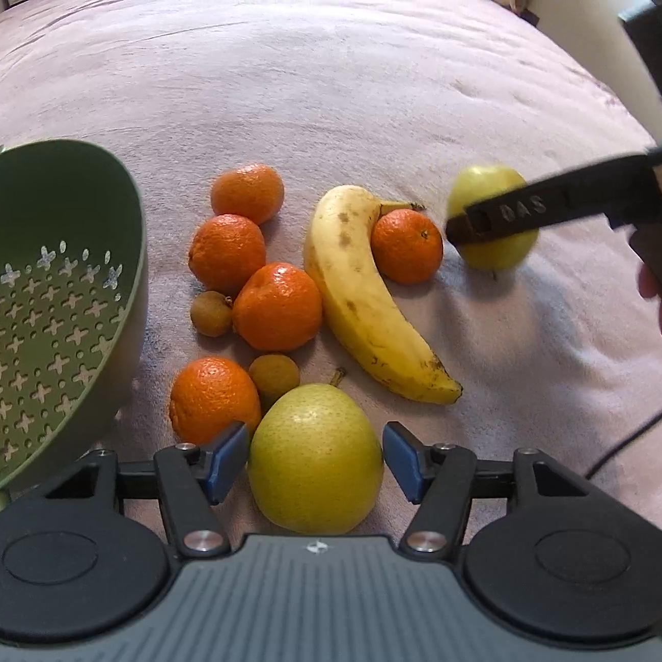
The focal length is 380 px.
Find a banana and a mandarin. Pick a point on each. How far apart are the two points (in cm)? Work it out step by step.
Banana: pixel (363, 315), depth ≈ 18.5 cm
Mandarin: pixel (278, 309), depth ≈ 17.9 cm
Offset in the image plane ≈ 4.1 cm
Depth offset = 18.5 - 17.9 = 0.6 cm
Total distance = √(offset in the image plane² + depth offset²) = √(4.1² + 0.6²) = 4.1 cm
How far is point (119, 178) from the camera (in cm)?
15.2
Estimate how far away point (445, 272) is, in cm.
23.9
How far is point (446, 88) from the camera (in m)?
0.359
